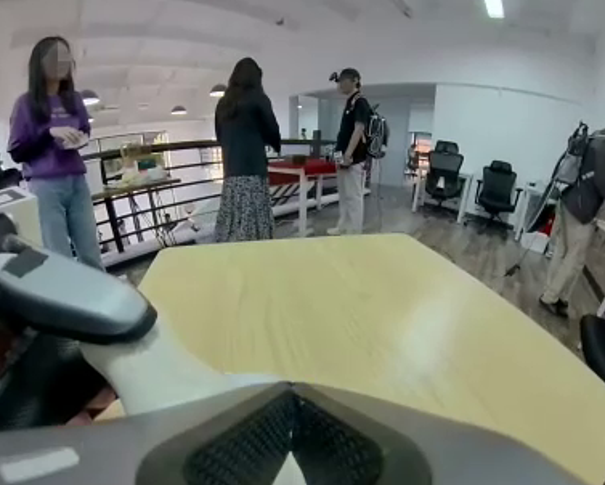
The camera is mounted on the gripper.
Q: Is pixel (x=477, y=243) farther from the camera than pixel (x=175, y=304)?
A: yes
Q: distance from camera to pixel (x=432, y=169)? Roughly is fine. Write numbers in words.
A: eleven feet
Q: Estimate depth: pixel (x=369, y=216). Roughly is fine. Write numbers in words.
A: eleven feet
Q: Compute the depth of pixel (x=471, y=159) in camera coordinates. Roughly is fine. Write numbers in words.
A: eleven feet
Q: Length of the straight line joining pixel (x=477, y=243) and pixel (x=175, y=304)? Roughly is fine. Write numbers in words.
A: eleven feet
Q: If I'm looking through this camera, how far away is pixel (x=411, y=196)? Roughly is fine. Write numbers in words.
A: sixteen feet
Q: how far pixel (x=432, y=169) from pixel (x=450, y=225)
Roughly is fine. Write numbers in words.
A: three feet
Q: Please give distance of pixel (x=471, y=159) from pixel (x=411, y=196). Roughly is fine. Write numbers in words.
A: five feet
